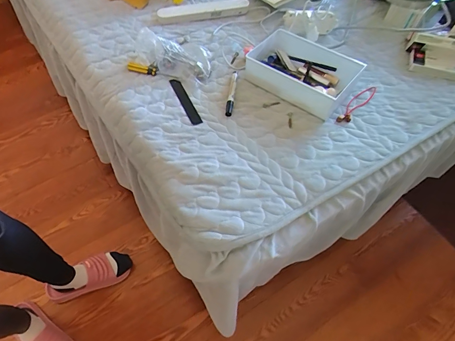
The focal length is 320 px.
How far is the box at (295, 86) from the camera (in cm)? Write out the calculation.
Opposite edges: (254, 47), (347, 94)
Physical size parallel to the image plane ≈ 23.8 cm
Apparent size = √((347 - 254)² + (94 - 47)²) = 104 px
Distance from the camera = focal length × physical size / apparent size = 320 × 23.8 / 104 = 73.2 cm
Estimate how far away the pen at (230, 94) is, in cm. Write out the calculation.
Opposite edges: (235, 70), (227, 117)
Physical size parallel to the image plane ≈ 10.4 cm
Apparent size = √((235 - 227)² + (117 - 70)²) = 48 px
Distance from the camera = focal length × physical size / apparent size = 320 × 10.4 / 48 = 69.3 cm
